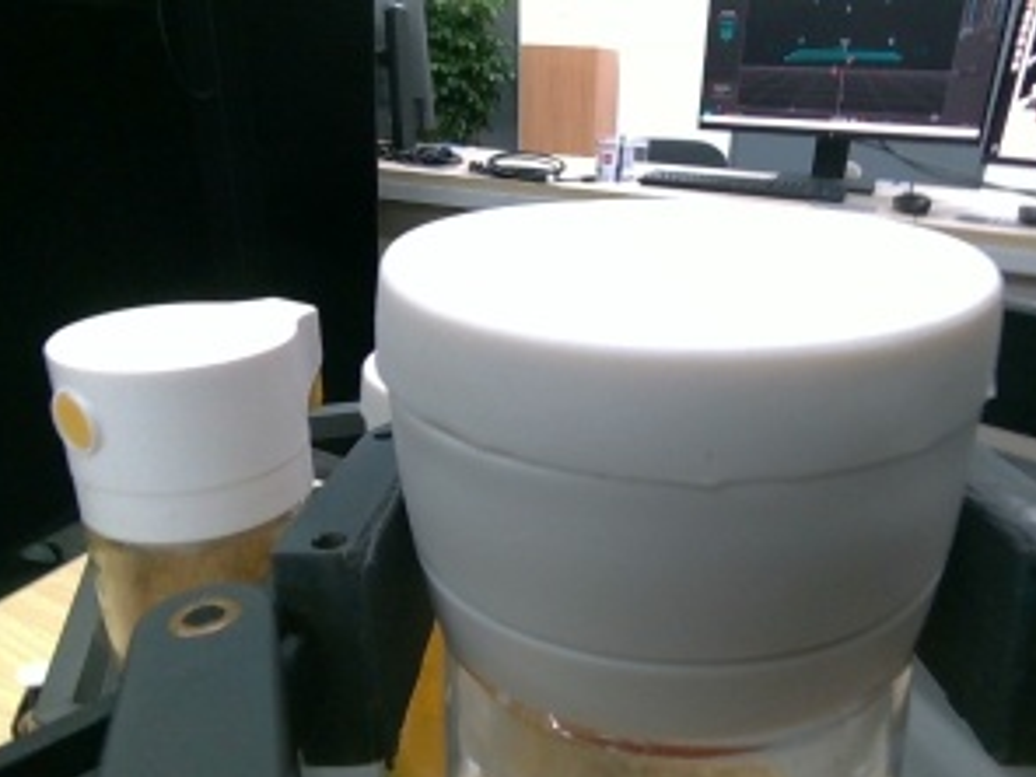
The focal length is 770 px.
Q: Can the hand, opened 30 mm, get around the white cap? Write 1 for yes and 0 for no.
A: 0
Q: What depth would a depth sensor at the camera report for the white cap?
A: 54 mm
